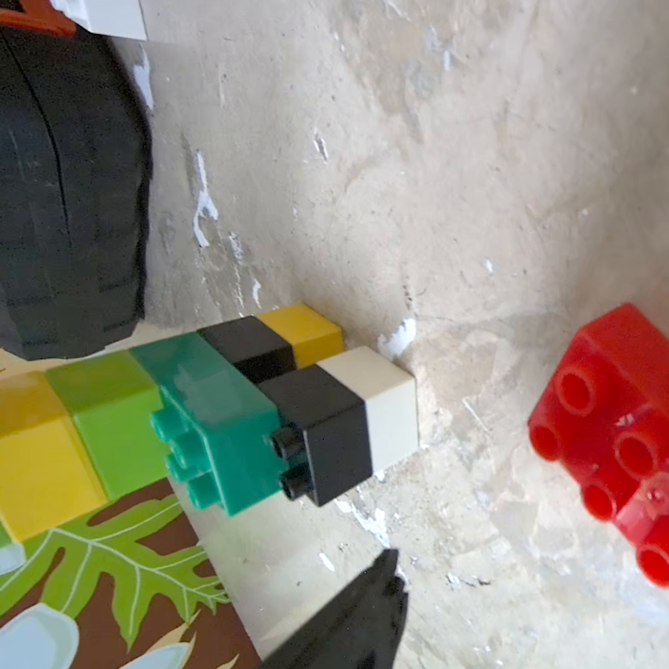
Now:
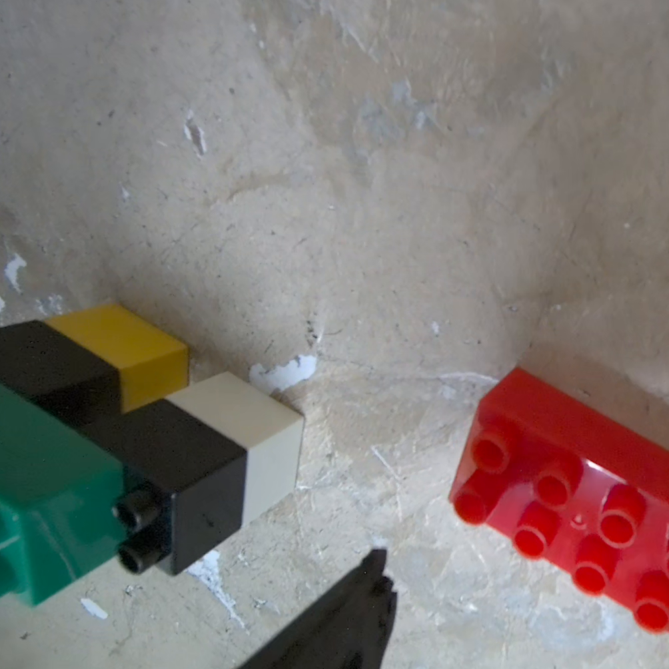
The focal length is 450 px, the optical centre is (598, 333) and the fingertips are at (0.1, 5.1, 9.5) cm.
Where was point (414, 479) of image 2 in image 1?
[497, 429]
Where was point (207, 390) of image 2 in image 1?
[343, 356]
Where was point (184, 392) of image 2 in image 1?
[330, 359]
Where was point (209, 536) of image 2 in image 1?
[348, 479]
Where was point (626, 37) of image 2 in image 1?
out of view
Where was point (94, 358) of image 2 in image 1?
[277, 336]
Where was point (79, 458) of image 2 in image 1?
[249, 401]
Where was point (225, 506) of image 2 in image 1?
[358, 454]
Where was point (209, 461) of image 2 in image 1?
[333, 406]
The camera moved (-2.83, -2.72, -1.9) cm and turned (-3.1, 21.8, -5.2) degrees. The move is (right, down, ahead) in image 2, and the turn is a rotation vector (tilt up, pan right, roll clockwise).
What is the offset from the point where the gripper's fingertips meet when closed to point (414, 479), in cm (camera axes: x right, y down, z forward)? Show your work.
In image 1: (497, 429)
Lens distortion: small
Without the rotation = (497, 429) rotated by (3.1, -21.8, 5.2) degrees = (282, 399)
Disparity in x = 282 − 414 = -132 px
Pixels from centre = 282 − 598 = -316 px
Depth = (focal length × move right − pixels from centre × move ahead) / disparity = (450 × (-2.83) − (-316) × (-1.9)) / (-132) = (-1273.5 − 600.4) / (-132) = -1873.9 / (-132) = 14.2 cm
Right of the camera ≈ -5.8 cm
Down from the camera ≈ 4.3 cm
Offset = (right, down, depth) − fingertips = (-5.8, 4.3, 14.2) − (0.1, 5.1, 9.5) = (-5.9, -0.8, 4.7) cm
Would closing now pinch that exact spot? no
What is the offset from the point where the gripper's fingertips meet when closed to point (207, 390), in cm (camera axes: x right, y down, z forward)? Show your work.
In image 1: (343, 356)
Lens distortion: small
Without the rotation = (343, 356) rotated by (3.1, -21.8, 5.2) degrees = (35, 293)
Disparity in x = 35 − 207 = -172 px
Pixels from centre = 35 − 598 = -563 px
Depth = (focal length × move right − pixels from centre × move ahead) / disparity = (450 × (-2.83) − (-563) × (-1.9)) / (-172) = (-1273.5 − 1069.7) / (-172) = -2343.2 / (-172) = 13.6 cm
Right of the camera = (x − centre x) × depth / focal length = (207 − 598) × 13.6 / 450 = -11.8 cm
Down from the camera = (y − centre y) × depth / focal length = (390 − 333) × 13.6 / 450 = 1.7 cm
Offset = (right, down, depth) − fingertips = (-11.8, 1.7, 13.6) − (0.1, 5.1, 9.5) = (-11.9, -3.4, 4.1) cm
Would closing now pinch that exact spot? no
